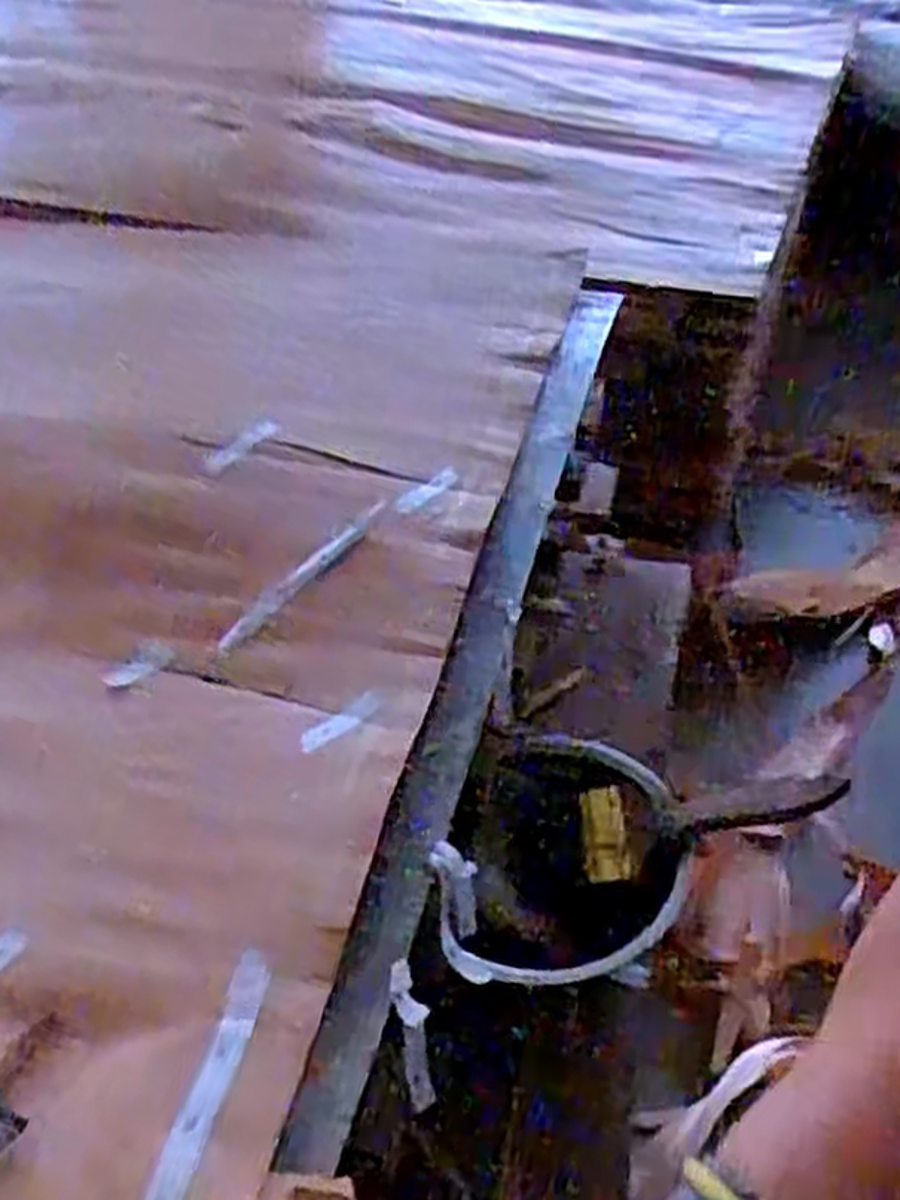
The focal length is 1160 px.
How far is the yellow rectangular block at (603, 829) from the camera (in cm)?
68.1
